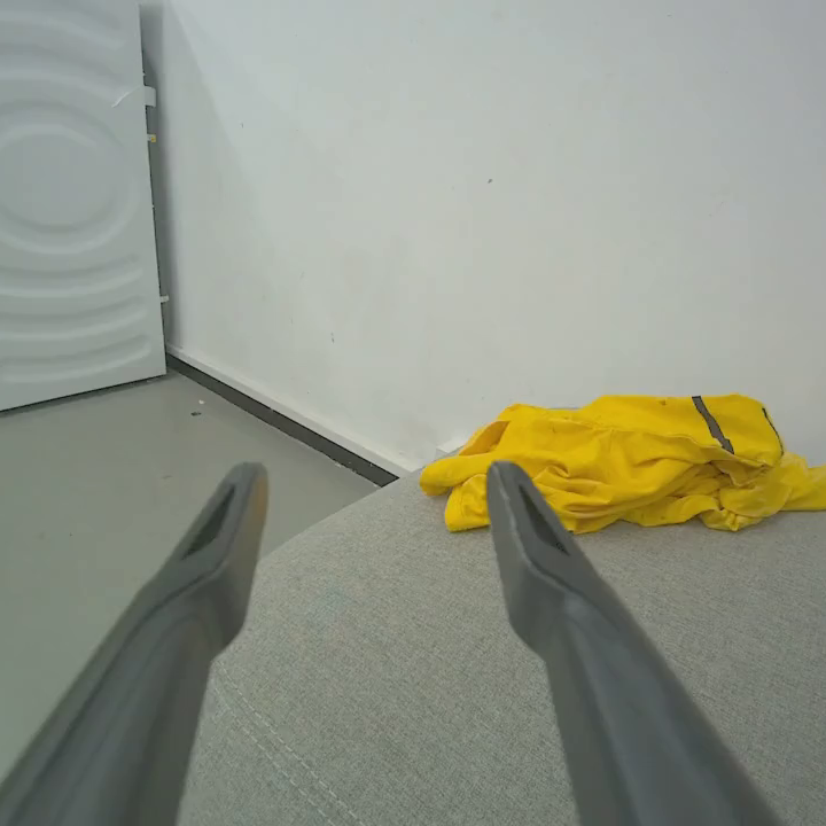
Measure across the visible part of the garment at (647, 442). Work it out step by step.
True span ≈ 9.3 cm
Edges: (646, 396), (649, 526)
Span in pixels = √((649 - 646)² + (526 - 396)²) = 130 px
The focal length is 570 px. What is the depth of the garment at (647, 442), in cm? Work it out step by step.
Depth = focal length · true span / span in pixels = 570 · 9.3 / 130 = 40.8 cm
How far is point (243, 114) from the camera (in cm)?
110.7
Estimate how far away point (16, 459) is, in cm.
113.4
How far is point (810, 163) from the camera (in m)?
0.551
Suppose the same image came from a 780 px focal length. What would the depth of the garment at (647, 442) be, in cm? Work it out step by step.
Depth = focal length · true span / span in pixels = 780 · 9.3 / 130 = 55.8 cm
